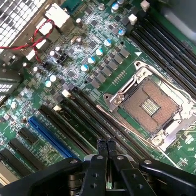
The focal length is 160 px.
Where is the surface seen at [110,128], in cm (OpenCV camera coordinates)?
(1.6, 3.9, 20.6)

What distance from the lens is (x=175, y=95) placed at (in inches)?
7.87

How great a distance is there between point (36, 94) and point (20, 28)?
8.1cm

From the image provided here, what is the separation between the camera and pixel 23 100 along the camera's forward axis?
21.2cm

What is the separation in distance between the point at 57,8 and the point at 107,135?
0.160 m

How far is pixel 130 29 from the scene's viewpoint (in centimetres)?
18.2

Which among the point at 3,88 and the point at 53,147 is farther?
the point at 53,147

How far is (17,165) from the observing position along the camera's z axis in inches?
8.13

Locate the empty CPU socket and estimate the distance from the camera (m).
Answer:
[152, 104], 0.201 m

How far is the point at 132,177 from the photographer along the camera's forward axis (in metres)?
0.083

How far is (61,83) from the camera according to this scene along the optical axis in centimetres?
20.7

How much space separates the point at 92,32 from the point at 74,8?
0.119 ft

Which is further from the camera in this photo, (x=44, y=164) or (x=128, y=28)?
(x=44, y=164)

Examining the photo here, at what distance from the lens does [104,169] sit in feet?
0.306

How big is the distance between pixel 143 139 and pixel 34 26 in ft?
0.602

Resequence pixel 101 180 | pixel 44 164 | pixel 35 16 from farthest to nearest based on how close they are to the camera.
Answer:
pixel 44 164, pixel 35 16, pixel 101 180

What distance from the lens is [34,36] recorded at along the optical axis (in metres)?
0.181

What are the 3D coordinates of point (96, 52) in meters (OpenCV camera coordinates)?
(-0.001, -0.054, 0.195)
